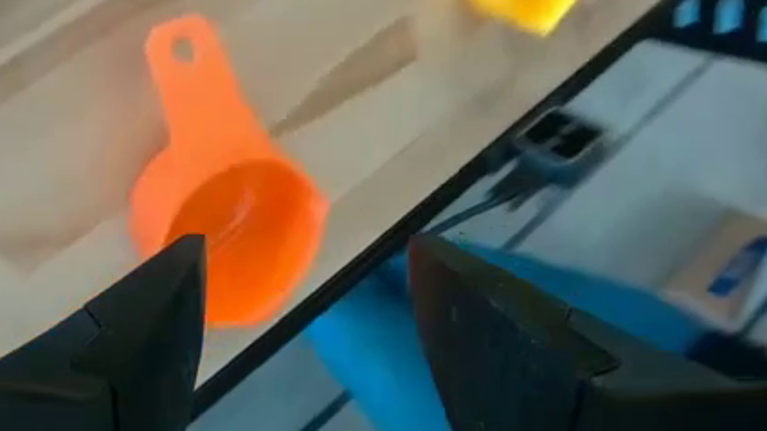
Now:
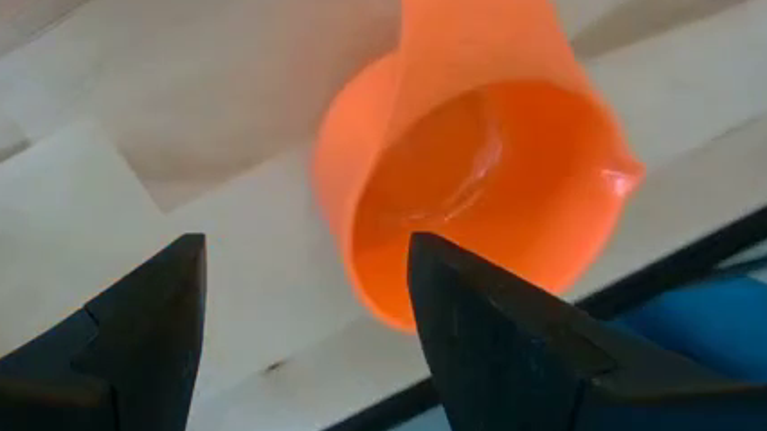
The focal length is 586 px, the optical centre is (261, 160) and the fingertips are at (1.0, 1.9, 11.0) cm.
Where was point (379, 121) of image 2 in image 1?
[169, 195]
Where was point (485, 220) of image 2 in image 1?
[247, 246]
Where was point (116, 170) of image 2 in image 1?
out of view
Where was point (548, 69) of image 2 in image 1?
[260, 153]
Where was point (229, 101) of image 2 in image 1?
[64, 192]
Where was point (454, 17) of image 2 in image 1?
[201, 134]
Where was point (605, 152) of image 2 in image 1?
[306, 193]
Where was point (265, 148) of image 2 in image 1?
[93, 219]
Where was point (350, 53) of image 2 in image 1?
[141, 148]
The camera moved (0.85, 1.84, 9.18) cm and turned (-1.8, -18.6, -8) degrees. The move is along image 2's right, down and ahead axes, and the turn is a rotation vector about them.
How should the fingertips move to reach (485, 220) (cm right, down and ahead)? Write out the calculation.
In image 1: (247, 246)
Lens distortion: small
With the camera's turn undone = (247, 246) rotated by (1.8, 18.6, 8) degrees = (430, 241)
Disparity in x = 430 - 485 = -55 px
Pixels from centre = 430 - 261 = 169 px
Depth = (focal length × move right - pixels from centre × move ahead) / disparity = (586 × 0.85 - 169 × 9.18) / (-55) = (498.1 - 1551.42) / (-55) = -1053.32 / (-55) = 19.2 cm
Right of the camera = (x - centre x) × depth / focal length = (485 - 261) × 19.2 / 586 = 7.3 cm
Down from the camera = (y - centre y) × depth / focal length = (220 - 160) × 19.2 / 586 = 2.0 cm
Offset = (right, down, depth) - fingertips = (7.3, 2.0, 19.2) - (1.0, 1.9, 11.0) = (6.3, 0.1, 8.2) cm
Between the fingers? no
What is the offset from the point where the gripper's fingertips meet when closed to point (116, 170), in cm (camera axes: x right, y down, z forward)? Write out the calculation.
In image 1: out of view, so can't triangulate
Depth by eye ≈ 19.3 cm
Right of the camera = (x - centre x) × depth / focal length = (116 - 261) × 19.3 / 586 = -4.8 cm
Down from the camera = (y - centre y) × depth / focal length = (170 - 160) × 19.3 / 586 = 0.3 cm
Offset = (right, down, depth) - fingertips = (-4.8, 0.3, 19.3) - (1.0, 1.9, 11.0) = (-5.8, -1.6, 8.3) cm
Between the fingers? no
